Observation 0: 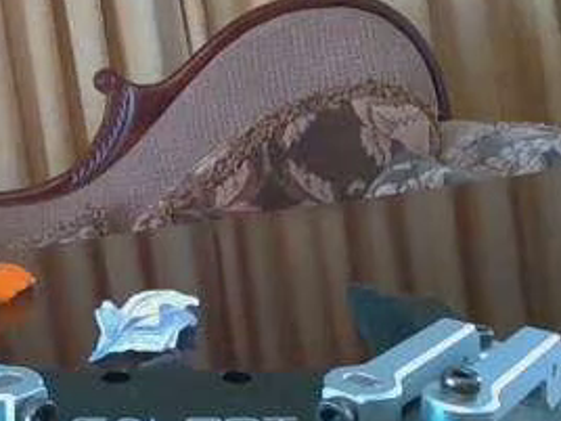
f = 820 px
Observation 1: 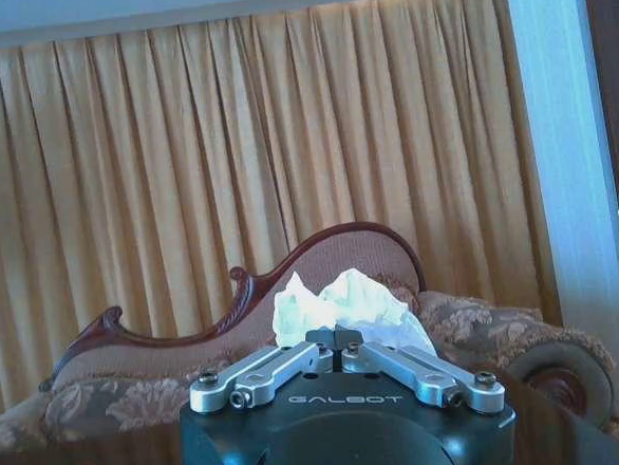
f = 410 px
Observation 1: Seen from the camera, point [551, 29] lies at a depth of 5.9ft.
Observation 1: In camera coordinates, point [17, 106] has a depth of 7.5ft.
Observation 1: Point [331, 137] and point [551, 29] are 3.8ft apart.
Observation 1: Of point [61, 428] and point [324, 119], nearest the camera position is point [61, 428].
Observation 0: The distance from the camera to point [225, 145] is 5.9ft.
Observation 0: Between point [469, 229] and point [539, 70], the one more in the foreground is point [469, 229].
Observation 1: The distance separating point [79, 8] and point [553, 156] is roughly 7.6ft.
